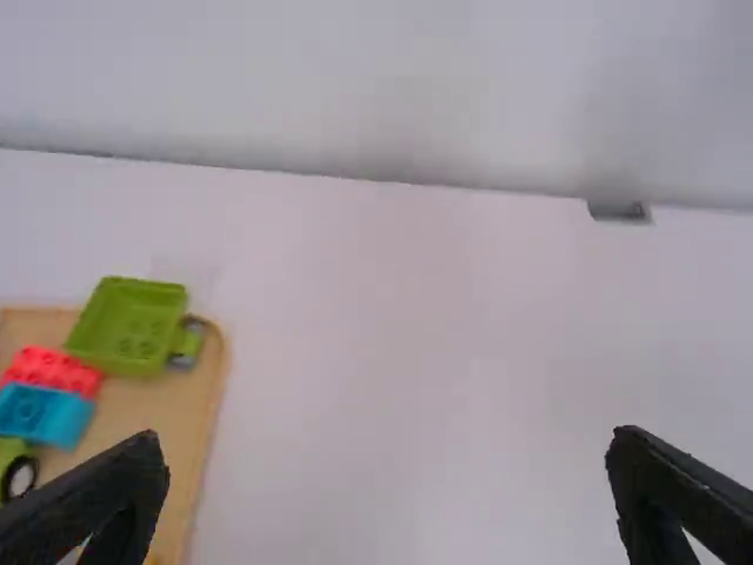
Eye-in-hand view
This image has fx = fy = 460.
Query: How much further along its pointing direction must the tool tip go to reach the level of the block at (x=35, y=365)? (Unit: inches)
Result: 7.6 in
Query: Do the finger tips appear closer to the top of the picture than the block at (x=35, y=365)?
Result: no
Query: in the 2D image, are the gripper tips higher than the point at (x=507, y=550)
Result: yes
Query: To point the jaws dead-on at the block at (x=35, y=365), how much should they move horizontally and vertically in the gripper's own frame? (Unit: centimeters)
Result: 24.8 cm left, 11.9 cm down
